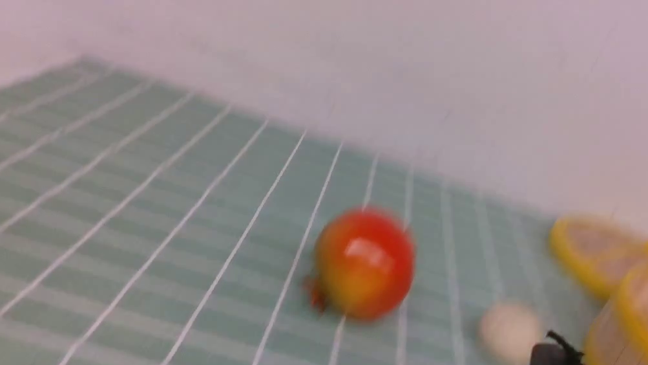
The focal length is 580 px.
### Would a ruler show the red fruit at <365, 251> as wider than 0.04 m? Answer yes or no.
yes

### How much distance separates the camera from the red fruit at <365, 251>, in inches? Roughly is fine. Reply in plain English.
Seen from the camera, the red fruit at <365, 251> lies at a depth of 16 in.

